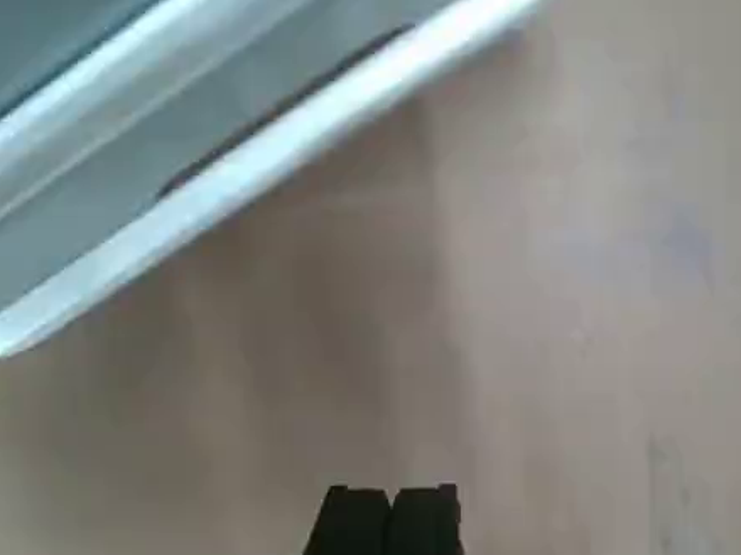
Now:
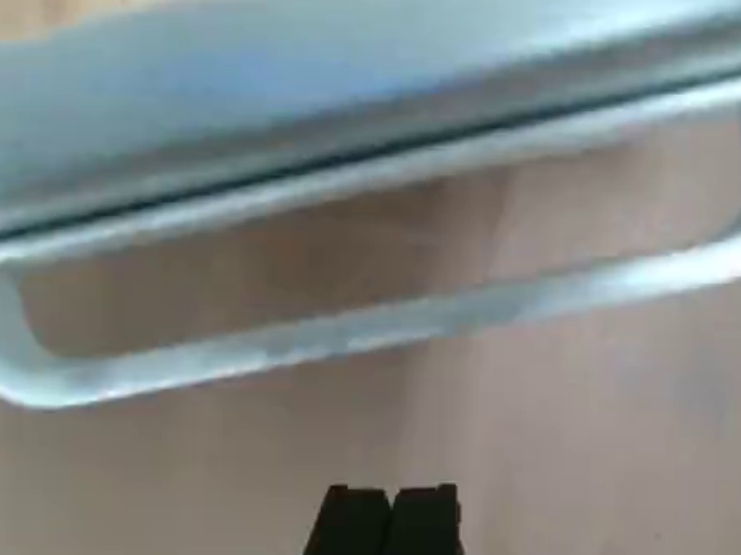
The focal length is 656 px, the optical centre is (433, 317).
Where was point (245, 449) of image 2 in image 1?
[275, 457]
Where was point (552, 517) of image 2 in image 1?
[583, 414]
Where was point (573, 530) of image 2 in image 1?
[607, 420]
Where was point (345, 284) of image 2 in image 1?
[308, 267]
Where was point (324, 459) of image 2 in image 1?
[351, 439]
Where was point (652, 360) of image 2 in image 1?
[618, 229]
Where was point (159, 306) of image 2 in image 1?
[149, 353]
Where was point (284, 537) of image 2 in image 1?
hidden
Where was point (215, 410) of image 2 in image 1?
[234, 431]
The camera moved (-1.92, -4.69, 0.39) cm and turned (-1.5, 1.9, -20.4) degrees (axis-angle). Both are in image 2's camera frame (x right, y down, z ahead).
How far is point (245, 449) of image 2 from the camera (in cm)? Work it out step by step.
Same point in image 1: (275, 457)
Lens distortion: small
Without the rotation = (275, 457) rotated by (1.5, -1.9, 20.4) degrees = (217, 373)
Shift in y = 373 - 449 = -76 px
Pixels from centre = 373 - 317 = 56 px
Depth = (focal length * move down - pixels from centre * move ahead) / shift = (656 * (-4.69) - 56 * 0.39) / (-76) = (-3076.64 - 21.84) / (-76) = -3098.48 / (-76) = 40.8 cm
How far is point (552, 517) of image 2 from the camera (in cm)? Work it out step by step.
Same point in image 1: (583, 414)
Lens distortion: small
Without the rotation = (583, 414) rotated by (1.5, -1.9, 20.4) degrees = (520, 438)
Shift in y = 438 - 517 = -79 px
Pixels from centre = 438 - 317 = 121 px
Depth = (focal length * move down - pixels from centre * move ahead) / shift = (656 * (-4.69) - 121 * 0.39) / (-79) = (-3076.64 - 47.19) / (-79) = -3123.83 / (-79) = 39.5 cm
